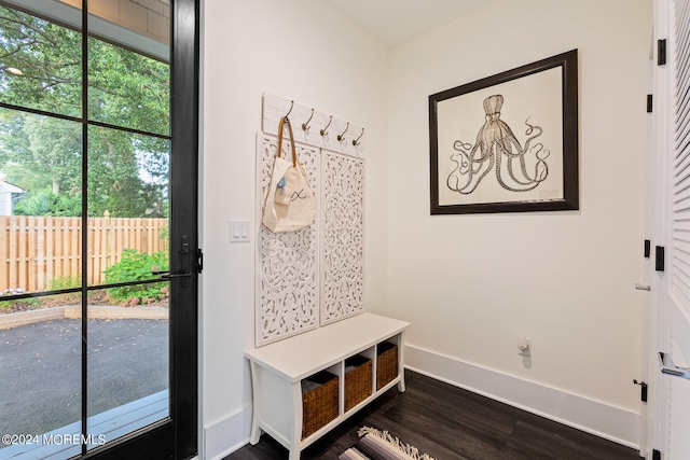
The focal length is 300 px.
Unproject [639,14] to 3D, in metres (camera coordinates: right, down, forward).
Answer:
(1.54, -1.13, 1.58)

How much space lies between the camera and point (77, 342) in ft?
3.84

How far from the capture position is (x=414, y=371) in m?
2.40

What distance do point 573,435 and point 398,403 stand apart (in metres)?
0.96

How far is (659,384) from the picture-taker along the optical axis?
1.07 metres

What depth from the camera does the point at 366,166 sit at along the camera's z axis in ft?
7.82

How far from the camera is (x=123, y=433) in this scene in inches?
51.0

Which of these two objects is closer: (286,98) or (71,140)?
(71,140)

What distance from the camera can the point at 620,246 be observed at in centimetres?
163

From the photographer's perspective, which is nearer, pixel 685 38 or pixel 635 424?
pixel 685 38

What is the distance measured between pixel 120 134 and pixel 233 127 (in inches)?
19.2

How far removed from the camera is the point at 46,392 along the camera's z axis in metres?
1.12

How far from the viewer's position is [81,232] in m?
1.18

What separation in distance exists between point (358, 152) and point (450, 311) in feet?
4.54

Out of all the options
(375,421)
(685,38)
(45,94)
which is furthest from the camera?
(375,421)

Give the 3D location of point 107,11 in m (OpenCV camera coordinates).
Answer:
(-0.98, -0.90, 1.24)

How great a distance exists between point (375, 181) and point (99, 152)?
1.79 metres

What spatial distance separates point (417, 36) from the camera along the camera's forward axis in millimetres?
2416

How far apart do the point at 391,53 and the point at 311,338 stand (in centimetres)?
240

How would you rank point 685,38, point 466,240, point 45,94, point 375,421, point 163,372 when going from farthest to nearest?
point 466,240
point 375,421
point 163,372
point 45,94
point 685,38

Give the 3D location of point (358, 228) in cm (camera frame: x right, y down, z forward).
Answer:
(10, -1, 232)

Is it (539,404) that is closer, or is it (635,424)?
(635,424)

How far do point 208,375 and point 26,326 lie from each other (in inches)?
28.2
